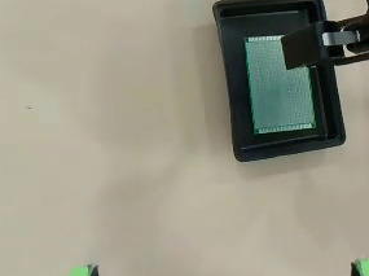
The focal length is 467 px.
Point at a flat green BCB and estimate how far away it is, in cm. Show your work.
Position in the image: (280, 84)
Opposite edges: (275, 37), (285, 131)
Size in the image = √((285 − 275)² + (131 − 37)²) = 95 px
Actual size ≈ 11.8 cm
Depth = focal length × actual size / size in the image = 467 × 11.8 / 95 = 58.0 cm
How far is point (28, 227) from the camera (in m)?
0.522
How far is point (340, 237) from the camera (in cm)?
58.2
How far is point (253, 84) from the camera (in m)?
0.566
